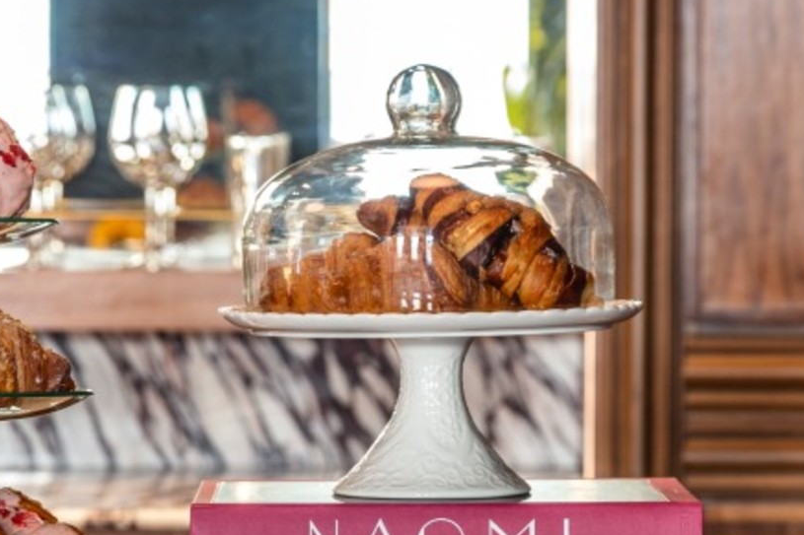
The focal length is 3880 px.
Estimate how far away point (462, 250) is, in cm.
271.9
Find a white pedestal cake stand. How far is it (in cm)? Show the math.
Position in the image: (434, 395)
Endpoints: (235, 325), (640, 307)
Size in pixels = sqrt((640 - 235)**2 + (325 - 307)**2) = 405 px
Actual size ~ 29.0 cm
Depth = focal length * actual size / size in pixels = 3880 * 29.0 / 405 = 277.8 cm
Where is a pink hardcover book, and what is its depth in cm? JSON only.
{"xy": [449, 531], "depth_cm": 265.9}
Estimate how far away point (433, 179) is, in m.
2.782
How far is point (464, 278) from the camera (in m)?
2.721
